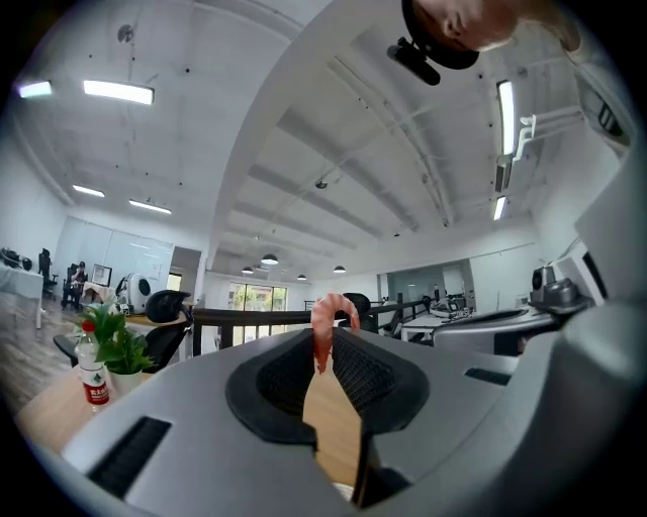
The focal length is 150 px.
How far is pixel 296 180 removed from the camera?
331.0 centimetres

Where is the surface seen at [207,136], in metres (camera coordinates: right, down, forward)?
(-2.040, -2.141, 1.927)

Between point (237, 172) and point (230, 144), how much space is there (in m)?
1.895

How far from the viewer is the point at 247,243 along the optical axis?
585.3cm

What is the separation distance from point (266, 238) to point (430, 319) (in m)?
5.517

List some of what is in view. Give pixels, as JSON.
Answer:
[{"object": "pink shrimp", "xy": [326, 325]}]

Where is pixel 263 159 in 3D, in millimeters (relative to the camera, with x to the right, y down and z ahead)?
(-1179, -1960, 2664)

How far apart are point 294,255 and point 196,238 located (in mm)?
4049

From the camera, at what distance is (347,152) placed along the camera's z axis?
98.19 inches

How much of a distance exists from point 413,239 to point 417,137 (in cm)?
407.5

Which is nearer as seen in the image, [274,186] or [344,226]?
[274,186]

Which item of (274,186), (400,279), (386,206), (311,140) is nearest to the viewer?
(311,140)

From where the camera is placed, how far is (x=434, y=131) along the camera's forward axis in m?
1.688

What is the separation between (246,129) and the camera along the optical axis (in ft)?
2.613

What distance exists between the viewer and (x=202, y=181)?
9.635ft

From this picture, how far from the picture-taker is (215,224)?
6.950ft

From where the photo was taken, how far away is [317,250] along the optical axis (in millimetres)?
7034

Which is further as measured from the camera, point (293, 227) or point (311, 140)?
point (293, 227)
